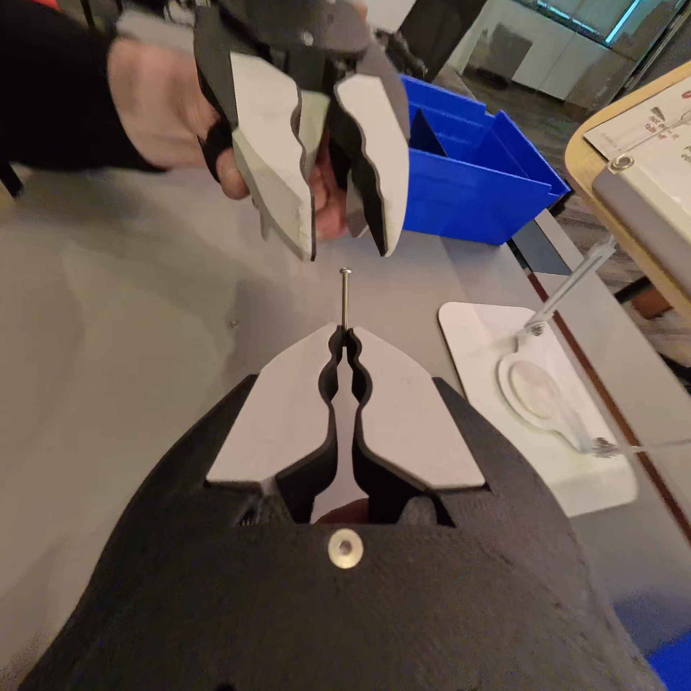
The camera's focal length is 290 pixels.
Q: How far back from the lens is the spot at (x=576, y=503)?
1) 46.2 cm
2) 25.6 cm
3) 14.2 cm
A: 2
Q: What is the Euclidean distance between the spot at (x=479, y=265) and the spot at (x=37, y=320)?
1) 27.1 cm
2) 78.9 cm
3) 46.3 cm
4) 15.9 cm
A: 3
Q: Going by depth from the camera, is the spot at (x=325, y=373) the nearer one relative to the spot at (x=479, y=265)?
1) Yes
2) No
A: 1
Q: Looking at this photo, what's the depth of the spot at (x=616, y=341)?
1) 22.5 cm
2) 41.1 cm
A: 2
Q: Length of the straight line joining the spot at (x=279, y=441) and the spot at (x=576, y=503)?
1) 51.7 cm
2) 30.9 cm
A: 2
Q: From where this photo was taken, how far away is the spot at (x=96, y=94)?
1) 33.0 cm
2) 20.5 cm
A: 2
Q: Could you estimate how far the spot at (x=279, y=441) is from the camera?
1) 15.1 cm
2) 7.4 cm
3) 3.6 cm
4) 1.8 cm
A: 2
